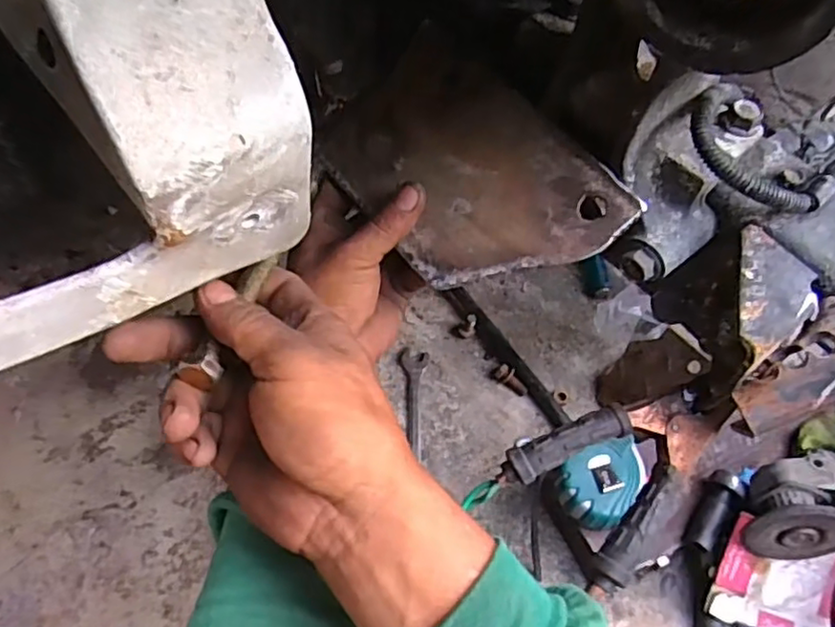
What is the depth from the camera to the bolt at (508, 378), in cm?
79.1
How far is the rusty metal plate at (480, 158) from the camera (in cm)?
39.2
